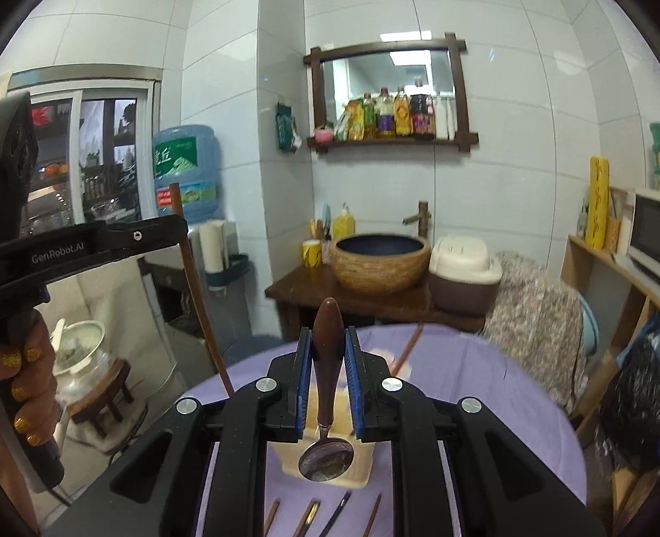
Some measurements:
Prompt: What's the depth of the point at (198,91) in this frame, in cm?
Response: 87.5

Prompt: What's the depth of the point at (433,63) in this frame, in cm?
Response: 82.6

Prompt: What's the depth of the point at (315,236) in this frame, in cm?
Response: 126.8

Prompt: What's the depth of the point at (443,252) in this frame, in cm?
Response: 69.2

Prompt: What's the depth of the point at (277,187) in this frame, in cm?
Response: 100.2

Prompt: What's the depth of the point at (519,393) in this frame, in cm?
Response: 37.8

